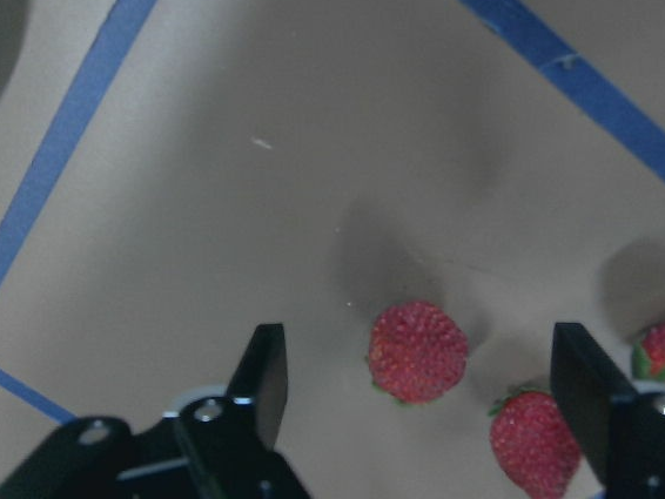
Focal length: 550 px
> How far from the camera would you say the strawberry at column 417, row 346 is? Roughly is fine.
161 millimeters
